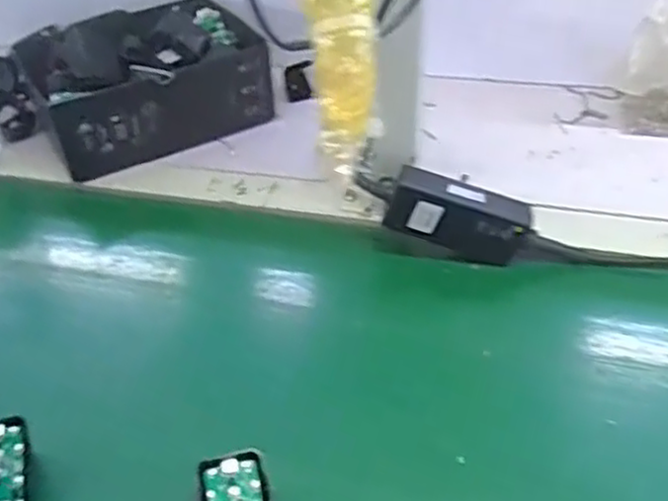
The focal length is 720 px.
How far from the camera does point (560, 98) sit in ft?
2.72

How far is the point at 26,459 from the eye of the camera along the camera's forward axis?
46.7cm

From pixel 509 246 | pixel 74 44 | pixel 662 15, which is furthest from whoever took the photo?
pixel 74 44

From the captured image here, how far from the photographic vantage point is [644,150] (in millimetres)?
740

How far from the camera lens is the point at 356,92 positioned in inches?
6.52

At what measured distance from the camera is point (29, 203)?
893 mm

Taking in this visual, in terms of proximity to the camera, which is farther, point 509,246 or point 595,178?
point 595,178

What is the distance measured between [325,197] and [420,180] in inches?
4.71

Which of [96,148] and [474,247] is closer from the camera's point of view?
[474,247]

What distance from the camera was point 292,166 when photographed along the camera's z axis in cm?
79.2

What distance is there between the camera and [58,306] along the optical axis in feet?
2.51

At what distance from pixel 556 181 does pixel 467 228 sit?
16.2 cm

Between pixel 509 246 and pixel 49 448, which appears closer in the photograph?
pixel 509 246

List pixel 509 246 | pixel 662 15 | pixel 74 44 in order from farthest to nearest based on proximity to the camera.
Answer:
pixel 74 44, pixel 662 15, pixel 509 246

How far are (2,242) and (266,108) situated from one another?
393 mm

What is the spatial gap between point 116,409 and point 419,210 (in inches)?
16.32

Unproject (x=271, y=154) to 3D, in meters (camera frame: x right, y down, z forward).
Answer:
(-0.068, -0.104, 0.779)

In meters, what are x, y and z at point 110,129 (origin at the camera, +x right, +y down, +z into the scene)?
(-0.227, -0.123, 0.719)

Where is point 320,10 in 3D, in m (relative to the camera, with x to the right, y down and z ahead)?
(-0.003, -0.053, 0.161)

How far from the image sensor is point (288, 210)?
2.259 feet

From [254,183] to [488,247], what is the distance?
245mm

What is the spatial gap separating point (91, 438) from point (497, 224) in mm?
492

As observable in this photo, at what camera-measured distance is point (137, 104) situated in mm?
728
